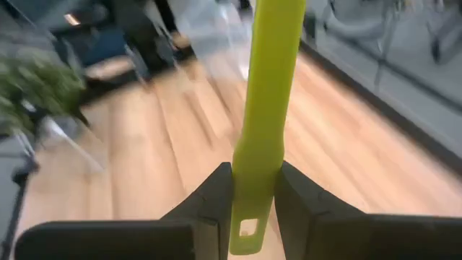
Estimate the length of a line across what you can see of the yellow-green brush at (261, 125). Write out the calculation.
Physical size ~ 1.5 cm
Edges: (243, 123), (283, 129)
Size in pixels = sqrt((283 - 243)**2 + (129 - 123)**2) = 40 px
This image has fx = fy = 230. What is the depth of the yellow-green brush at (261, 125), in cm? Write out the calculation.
Distance = focal length * physical size / size in pixels = 230 * 1.5 / 40 = 8.6 cm
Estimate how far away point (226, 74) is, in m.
0.583
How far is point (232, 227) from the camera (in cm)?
11.0
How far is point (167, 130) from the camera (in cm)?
53.2
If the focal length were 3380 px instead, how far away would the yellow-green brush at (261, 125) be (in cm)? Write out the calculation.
Distance = focal length * physical size / size in pixels = 3380 * 1.5 / 40 = 126.8 cm
